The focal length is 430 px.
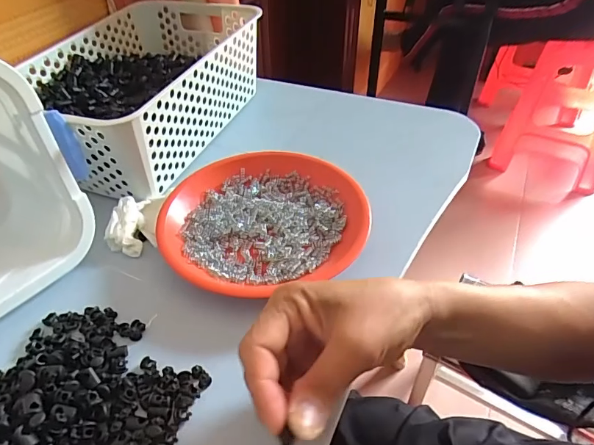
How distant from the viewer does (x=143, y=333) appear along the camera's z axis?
13.12 inches

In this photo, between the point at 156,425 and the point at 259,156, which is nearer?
the point at 156,425

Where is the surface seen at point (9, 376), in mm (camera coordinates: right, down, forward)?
(-212, 114, 299)

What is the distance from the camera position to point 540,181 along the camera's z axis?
1493 millimetres

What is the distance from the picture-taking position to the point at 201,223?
409mm

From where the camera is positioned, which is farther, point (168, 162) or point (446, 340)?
point (168, 162)

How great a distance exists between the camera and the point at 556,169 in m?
1.460

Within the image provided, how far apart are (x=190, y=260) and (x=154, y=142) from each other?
0.129 meters

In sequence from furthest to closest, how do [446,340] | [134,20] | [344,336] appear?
[134,20]
[446,340]
[344,336]

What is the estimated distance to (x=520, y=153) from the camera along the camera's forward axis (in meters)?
1.502

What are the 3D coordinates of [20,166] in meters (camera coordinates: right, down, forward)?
(-0.268, -0.054, 0.393)

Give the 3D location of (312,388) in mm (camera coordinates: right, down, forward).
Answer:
(7, 87, 225)

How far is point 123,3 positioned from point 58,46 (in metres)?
0.124

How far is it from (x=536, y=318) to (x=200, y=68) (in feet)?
1.246

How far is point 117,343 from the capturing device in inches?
12.84

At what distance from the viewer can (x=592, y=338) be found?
32.2 centimetres

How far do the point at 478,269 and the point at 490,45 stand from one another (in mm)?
693

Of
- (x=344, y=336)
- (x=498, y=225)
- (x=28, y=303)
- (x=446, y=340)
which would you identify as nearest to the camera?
(x=344, y=336)

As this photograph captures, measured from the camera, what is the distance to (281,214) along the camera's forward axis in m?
0.420

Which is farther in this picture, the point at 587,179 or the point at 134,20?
the point at 587,179

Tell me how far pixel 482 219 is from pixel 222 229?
3.817 ft

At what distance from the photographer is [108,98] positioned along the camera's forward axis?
48.1cm

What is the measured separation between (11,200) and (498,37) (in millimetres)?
1374
